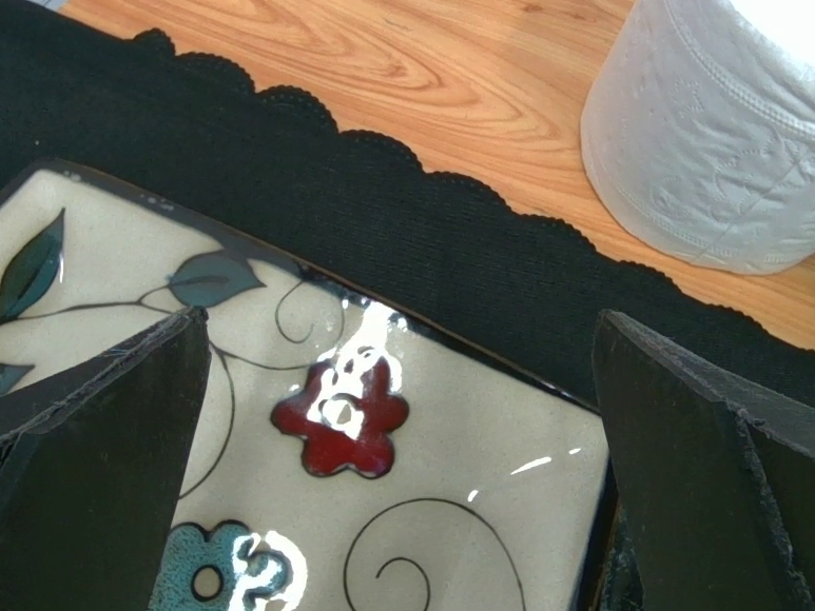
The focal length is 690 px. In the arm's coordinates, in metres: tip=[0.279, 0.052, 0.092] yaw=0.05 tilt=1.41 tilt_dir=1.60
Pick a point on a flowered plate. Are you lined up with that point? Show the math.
Flowered plate: at (432, 492)
Spot straight below the gripper: (376, 415)
Gap right in the picture ≈ 0.017 m
Gap up in the picture ≈ -0.021 m
Picture right, in the arm's axes = (cos(yaw), sin(yaw)) = (cos(0.05), sin(0.05)) = (0.999, 0.050)
Picture up, in the arm's axes = (-sin(yaw), cos(yaw)) = (-0.050, 0.999)
Move = gap right * picture right + gap up * picture up = 0.017 * (0.999, 0.050) + (-0.021) * (-0.050, 0.999) = (0.018, -0.020) m
Target = tip + move = (0.279, 0.052) + (0.018, -0.020) = (0.297, 0.032) m
Length of the move = sqrt(0.018^2 + (-0.020)^2) = 0.027 m
Lined up (within 0.02 m)? 0.027 >= 0.02, so no
